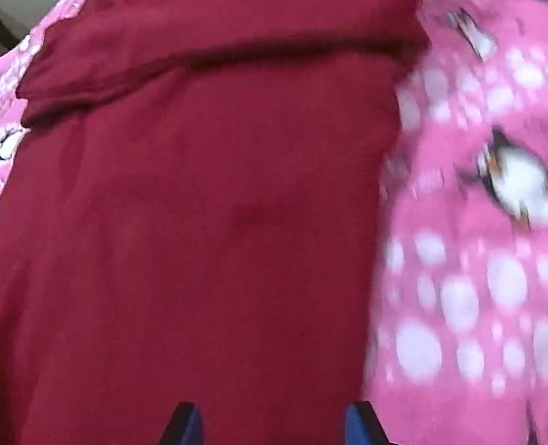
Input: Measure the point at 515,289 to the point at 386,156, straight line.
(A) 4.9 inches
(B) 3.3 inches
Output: (B) 3.3 inches
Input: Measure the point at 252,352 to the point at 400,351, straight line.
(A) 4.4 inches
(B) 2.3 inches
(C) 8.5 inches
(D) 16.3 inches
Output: (B) 2.3 inches
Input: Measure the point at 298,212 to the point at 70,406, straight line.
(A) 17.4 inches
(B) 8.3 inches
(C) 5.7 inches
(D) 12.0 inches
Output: (C) 5.7 inches
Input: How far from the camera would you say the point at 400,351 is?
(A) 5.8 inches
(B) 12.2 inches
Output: (A) 5.8 inches
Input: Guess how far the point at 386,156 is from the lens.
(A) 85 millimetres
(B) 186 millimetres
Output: (B) 186 millimetres
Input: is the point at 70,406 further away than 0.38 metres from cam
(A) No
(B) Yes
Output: (A) No
